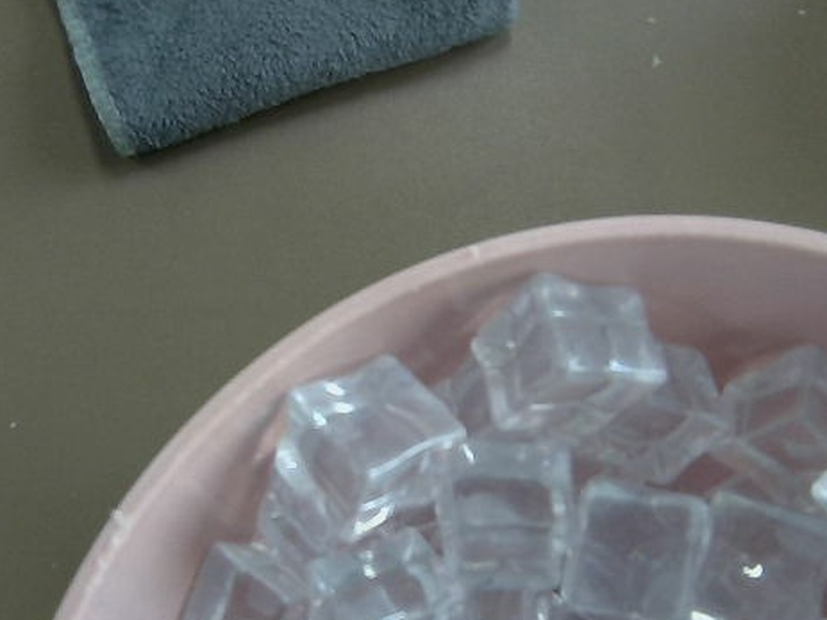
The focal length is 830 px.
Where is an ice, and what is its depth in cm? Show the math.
Position in the image: (638, 549)
Endpoints: (624, 614), (650, 488)
Size in the image = sqrt((650 - 624)**2 + (614 - 488)**2) = 129 px
Real size ~ 2.3 cm
Distance = focal length * real size / size in the image = 830 * 2.3 / 129 = 14.8 cm
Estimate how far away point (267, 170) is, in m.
0.240
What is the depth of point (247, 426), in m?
0.134
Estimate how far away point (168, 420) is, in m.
0.230
